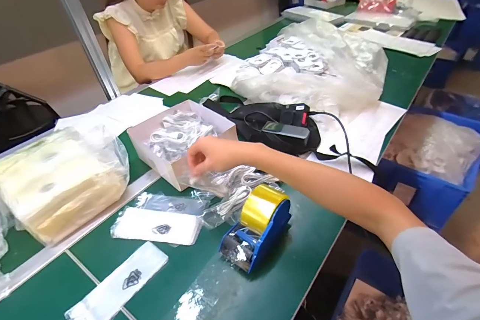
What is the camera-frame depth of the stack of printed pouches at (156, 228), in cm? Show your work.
Edge pixels: (114, 222), (199, 231)
Actual size across the line of sight ≈ 18.5 cm
Size in the image = sqrt((199 - 114)^2 + (231 - 222)^2) = 85 px
Focal length ≈ 260 px
Distance from the camera = focal length * actual size / size in the image = 260 * 18.5 / 85 = 56.6 cm
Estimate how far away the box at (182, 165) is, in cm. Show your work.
Edge pixels: (152, 169), (213, 111)
Actual size across the line of sight ≈ 22.7 cm
Size in the image = sqrt((213 - 152)^2 + (169 - 111)^2) = 84 px
Distance from the camera = focal length * actual size / size in the image = 260 * 22.7 / 84 = 70.3 cm
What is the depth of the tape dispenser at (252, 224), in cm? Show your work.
Edge pixels: (280, 190), (234, 265)
Actual size across the line of sight ≈ 16.8 cm
Size in the image = sqrt((280 - 234)^2 + (265 - 190)^2) = 88 px
Distance from the camera = focal length * actual size / size in the image = 260 * 16.8 / 88 = 49.6 cm
